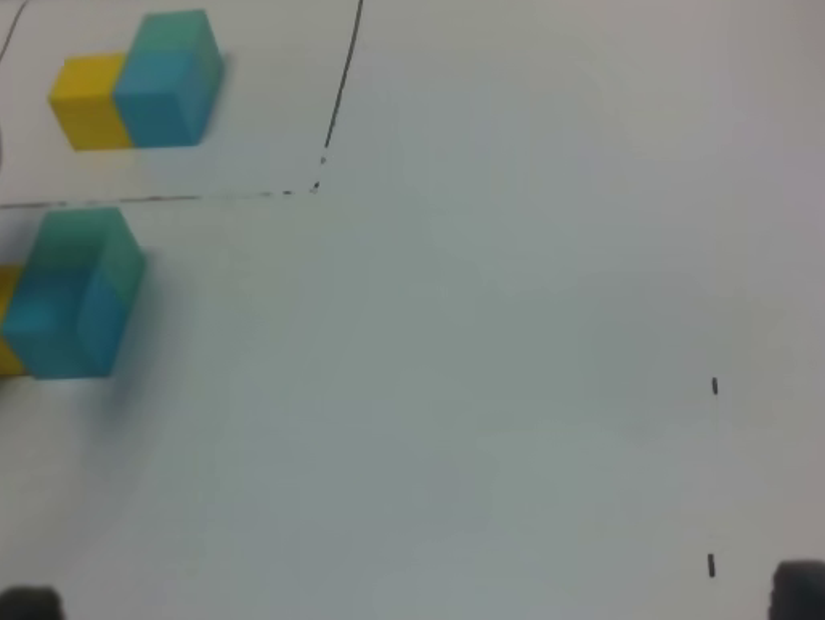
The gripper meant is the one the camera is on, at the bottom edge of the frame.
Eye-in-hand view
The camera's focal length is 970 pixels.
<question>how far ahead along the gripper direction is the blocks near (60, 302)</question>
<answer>35.3 centimeters</answer>
